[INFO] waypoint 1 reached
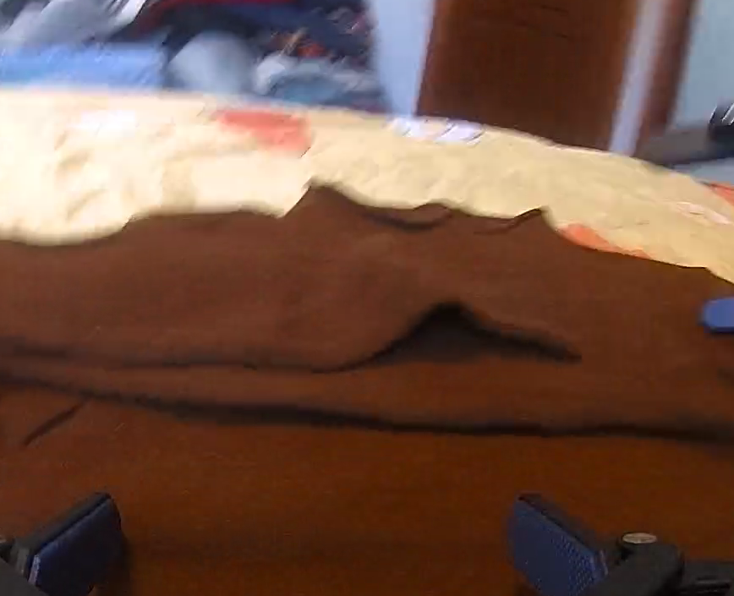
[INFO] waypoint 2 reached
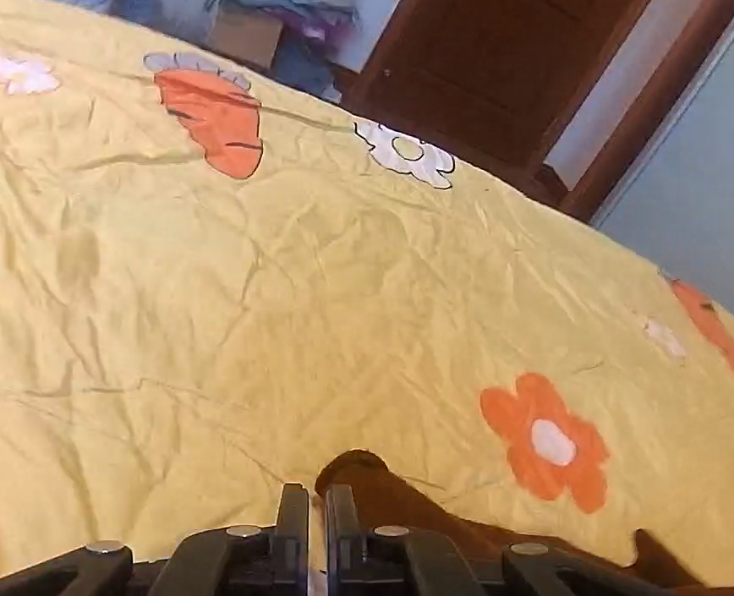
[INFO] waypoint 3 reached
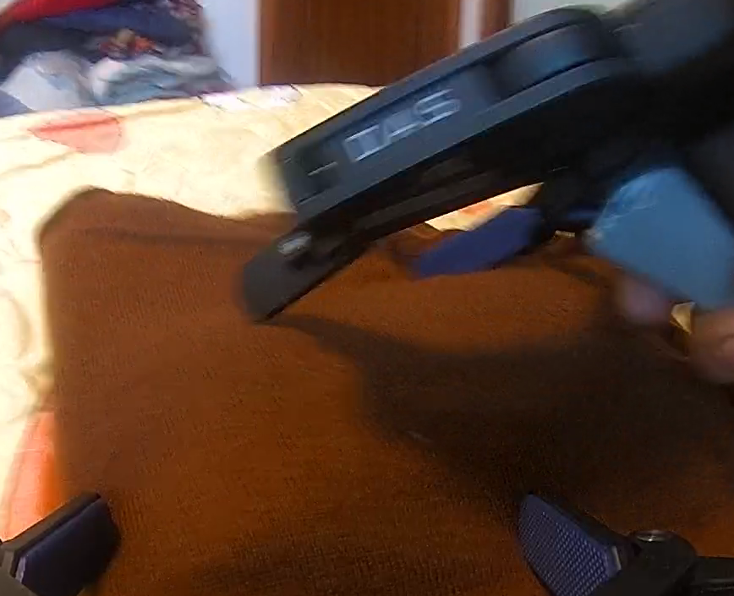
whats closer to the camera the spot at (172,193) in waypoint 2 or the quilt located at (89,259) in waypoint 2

The quilt located at (89,259) in waypoint 2.

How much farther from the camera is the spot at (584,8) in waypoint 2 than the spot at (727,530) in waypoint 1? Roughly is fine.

2070 millimetres.

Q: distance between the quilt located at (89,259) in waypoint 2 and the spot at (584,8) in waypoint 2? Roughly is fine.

About 2486 millimetres.

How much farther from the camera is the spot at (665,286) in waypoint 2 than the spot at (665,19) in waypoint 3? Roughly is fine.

568 millimetres.

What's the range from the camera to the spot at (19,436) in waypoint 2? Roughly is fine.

About 200 millimetres.

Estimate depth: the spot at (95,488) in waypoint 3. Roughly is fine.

About 131 millimetres.

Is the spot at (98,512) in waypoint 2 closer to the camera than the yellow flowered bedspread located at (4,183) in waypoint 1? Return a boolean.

True

